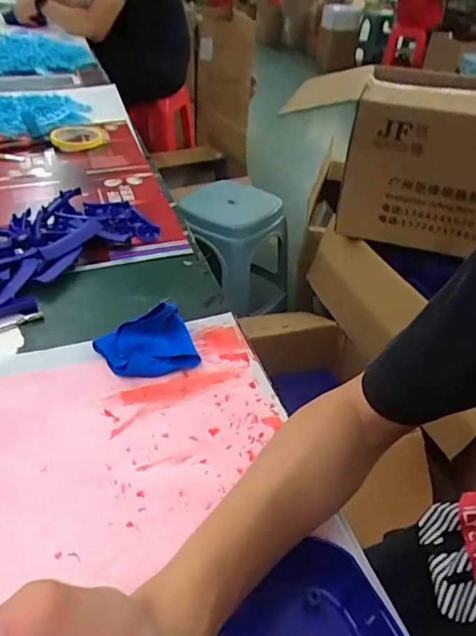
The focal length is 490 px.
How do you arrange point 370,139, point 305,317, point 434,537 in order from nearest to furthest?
point 434,537
point 370,139
point 305,317

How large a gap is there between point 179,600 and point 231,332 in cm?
36.3

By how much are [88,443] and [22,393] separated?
9.0 cm

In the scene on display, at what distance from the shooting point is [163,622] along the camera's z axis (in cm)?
19.8

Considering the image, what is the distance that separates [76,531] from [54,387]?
0.150 metres

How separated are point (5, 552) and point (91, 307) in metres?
0.296

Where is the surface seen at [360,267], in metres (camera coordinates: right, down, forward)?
(0.309, -0.128, 1.248)

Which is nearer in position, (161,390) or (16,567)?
(16,567)

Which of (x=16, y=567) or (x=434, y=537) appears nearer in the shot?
(x=16, y=567)

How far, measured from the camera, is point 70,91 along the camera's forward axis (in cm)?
123.7

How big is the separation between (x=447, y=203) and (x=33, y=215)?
90.0 cm

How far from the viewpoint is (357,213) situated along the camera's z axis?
3.992 ft

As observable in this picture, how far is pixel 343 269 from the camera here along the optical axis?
124.9 cm

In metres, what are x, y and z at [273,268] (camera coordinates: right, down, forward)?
(0.143, -0.203, 2.013)

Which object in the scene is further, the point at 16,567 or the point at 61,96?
the point at 61,96

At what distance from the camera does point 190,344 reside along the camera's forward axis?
51.9 cm

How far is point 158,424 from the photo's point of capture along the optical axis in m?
0.441

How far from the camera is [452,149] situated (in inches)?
42.97

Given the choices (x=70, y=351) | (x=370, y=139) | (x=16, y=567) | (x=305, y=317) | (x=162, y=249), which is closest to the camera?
(x=16, y=567)

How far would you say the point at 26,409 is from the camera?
0.447 m

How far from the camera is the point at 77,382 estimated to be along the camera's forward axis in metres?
0.476

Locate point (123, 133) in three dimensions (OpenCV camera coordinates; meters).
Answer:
(-0.247, -0.397, 1.064)

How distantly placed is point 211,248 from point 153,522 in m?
1.229
